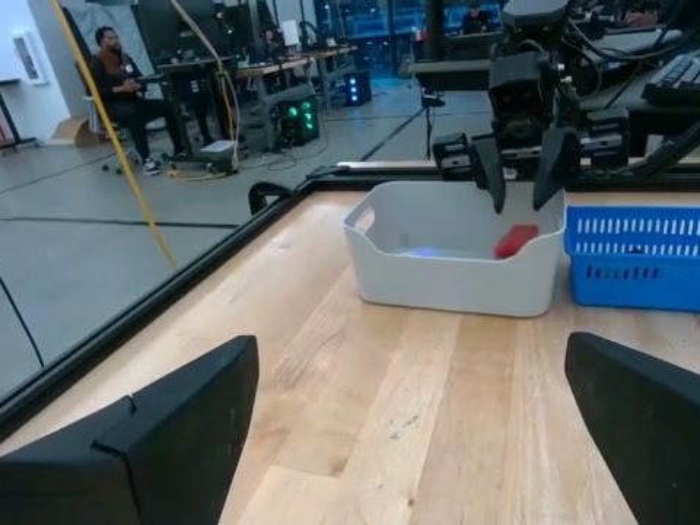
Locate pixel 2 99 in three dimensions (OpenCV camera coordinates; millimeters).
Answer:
(-3900, -1825, 5413)

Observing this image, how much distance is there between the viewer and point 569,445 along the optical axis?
28.1 centimetres

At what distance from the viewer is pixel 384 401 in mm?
335

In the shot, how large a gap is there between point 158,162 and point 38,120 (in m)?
2.175

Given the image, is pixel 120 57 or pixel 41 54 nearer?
pixel 120 57

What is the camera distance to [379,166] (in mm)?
848

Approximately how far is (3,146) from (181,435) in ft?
23.202

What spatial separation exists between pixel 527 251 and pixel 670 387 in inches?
12.17

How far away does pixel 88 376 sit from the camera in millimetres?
406

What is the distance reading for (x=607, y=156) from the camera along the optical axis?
44.1 centimetres

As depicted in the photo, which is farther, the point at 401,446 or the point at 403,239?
the point at 403,239

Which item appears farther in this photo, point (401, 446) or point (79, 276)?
point (79, 276)

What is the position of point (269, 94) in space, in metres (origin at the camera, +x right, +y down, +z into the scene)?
(-0.790, -1.655, 4.681)

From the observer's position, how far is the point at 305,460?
0.298 m

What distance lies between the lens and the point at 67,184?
4641mm

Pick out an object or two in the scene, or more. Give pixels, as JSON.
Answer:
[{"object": "red block", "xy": [516, 239]}]

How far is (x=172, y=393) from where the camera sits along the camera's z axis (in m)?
0.076

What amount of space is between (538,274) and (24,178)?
5707 millimetres
